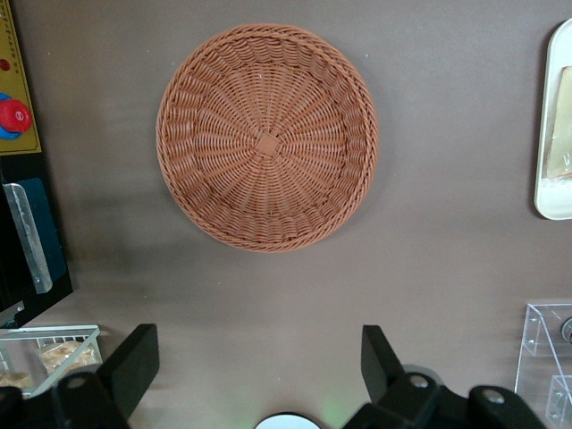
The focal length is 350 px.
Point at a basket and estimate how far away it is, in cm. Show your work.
Location: (266, 124)
Opposite edges: (267, 24), (267, 251)
Apparent span = 251 - 24 = 227 px
Physical span ≈ 28.9 cm
Distance from the camera = focal length · physical span / apparent span = 350 · 28.9 / 227 = 44.6 cm
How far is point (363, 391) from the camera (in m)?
0.623
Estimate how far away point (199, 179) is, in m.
0.510
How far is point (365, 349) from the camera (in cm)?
13.9
